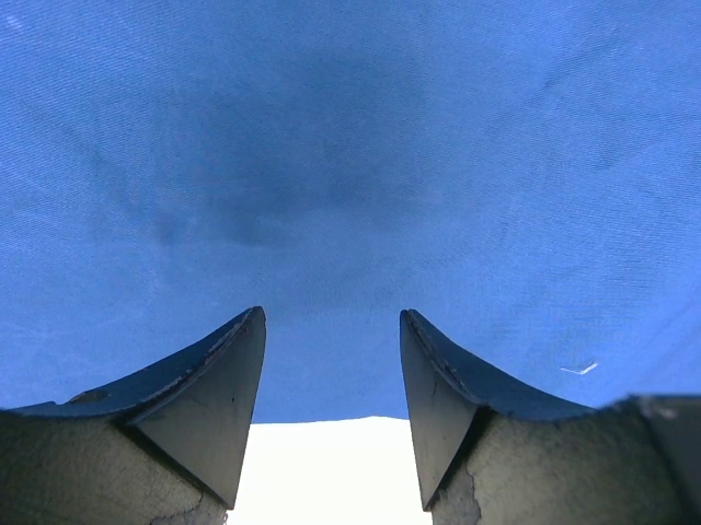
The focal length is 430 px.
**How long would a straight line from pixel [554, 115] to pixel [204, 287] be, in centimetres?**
Straight line: 15.0 centimetres.

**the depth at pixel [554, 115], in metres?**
0.155 metres, roughly.

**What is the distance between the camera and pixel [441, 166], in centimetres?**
16.3 centimetres, roughly.

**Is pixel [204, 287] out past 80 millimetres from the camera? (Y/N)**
Y.

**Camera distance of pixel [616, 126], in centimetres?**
Around 15.5 centimetres.

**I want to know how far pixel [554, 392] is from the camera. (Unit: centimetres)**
Roughly 22.5 centimetres.

